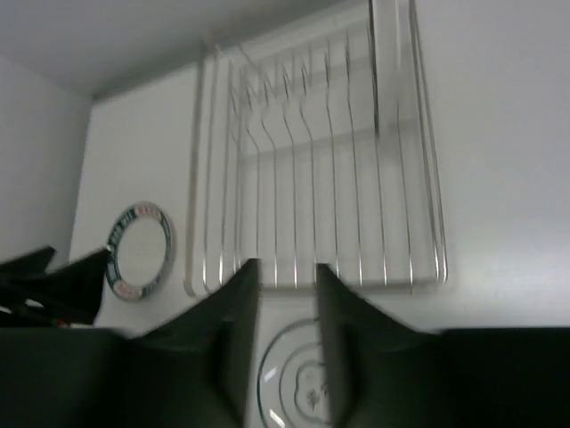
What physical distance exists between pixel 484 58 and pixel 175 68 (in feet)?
1.915

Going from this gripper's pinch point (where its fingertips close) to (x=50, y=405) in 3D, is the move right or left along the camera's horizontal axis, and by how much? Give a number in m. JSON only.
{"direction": "left", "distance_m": 0.017}

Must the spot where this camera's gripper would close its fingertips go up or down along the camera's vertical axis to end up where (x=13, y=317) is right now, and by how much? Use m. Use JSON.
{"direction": "down", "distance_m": 0.068}

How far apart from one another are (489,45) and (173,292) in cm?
58.0

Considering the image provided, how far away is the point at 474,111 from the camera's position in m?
0.423

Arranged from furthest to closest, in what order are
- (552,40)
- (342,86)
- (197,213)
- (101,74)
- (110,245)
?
(101,74)
(110,245)
(197,213)
(342,86)
(552,40)

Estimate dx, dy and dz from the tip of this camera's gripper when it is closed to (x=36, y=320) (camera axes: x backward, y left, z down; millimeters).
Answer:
(-180, 240, 75)

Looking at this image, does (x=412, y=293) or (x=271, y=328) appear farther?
(x=271, y=328)

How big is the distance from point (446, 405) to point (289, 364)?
464mm

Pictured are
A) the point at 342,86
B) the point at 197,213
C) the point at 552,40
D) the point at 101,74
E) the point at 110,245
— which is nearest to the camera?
the point at 552,40

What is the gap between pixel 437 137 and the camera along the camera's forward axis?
43.7cm

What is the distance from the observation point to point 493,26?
43.4cm

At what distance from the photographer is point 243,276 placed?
120mm

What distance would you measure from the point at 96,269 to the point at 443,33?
1.698 feet

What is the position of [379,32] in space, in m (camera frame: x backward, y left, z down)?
(-0.506, -0.129, -0.270)

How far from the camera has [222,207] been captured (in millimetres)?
576

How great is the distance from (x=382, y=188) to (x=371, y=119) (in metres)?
0.103

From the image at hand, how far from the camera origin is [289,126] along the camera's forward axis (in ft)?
1.801

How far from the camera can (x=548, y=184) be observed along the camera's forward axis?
371 mm

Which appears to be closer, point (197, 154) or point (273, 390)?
point (273, 390)

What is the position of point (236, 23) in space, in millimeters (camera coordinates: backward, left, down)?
(-666, 105, -373)

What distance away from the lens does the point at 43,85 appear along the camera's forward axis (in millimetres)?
852

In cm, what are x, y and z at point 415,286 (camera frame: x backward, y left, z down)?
(-41.2, -14.6, 8.1)

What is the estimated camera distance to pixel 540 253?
0.361m

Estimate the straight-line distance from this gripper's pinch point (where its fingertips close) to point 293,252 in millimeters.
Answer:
350

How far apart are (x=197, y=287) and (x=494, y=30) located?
0.550m

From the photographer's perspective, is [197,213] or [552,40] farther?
[197,213]
